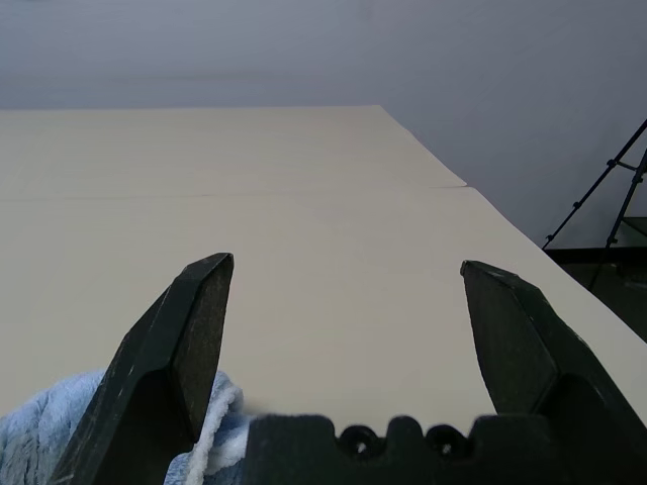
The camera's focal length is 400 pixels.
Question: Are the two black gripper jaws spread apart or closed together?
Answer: Spread apart

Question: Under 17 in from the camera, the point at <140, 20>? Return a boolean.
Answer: False

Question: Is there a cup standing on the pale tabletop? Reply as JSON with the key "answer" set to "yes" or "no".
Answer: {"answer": "no"}

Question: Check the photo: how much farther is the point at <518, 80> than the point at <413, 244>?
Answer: 26.2 in

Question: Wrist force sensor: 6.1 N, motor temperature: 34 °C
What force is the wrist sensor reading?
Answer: The wrist force sensor reads 6.1 N.

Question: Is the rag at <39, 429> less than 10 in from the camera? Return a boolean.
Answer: True

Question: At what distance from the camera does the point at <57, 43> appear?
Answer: 31.9 in

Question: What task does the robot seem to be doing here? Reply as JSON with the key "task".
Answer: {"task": "handling a blue cloth on a table, perhaps to wipe or fold it"}

